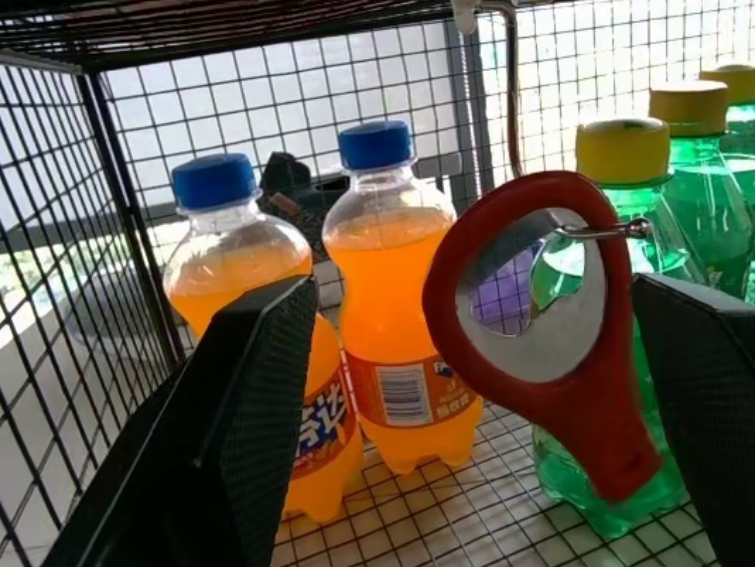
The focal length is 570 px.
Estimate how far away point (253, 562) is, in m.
0.067
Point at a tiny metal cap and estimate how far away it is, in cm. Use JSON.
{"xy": [373, 144], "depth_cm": 23.7}
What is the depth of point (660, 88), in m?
0.231
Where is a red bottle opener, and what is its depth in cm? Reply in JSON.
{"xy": [564, 375], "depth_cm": 12.4}
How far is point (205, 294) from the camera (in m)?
0.214
